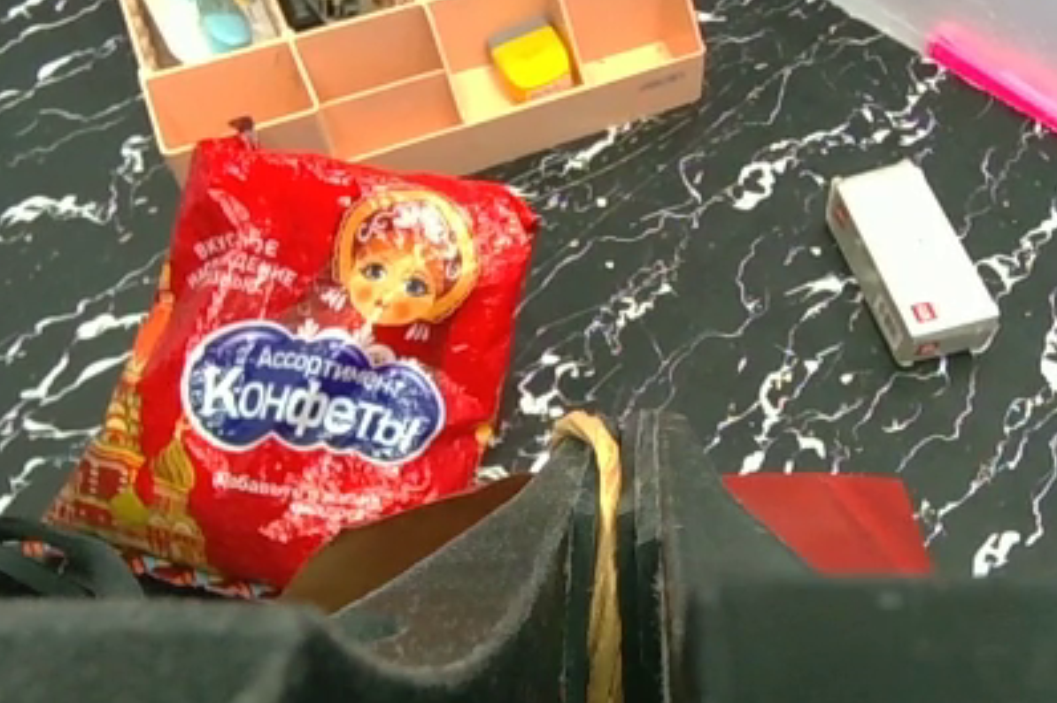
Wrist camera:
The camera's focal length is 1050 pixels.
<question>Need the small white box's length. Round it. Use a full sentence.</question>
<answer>The object referred to as the small white box is roughly 12 cm long.</answer>
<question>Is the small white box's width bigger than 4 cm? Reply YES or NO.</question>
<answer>YES</answer>
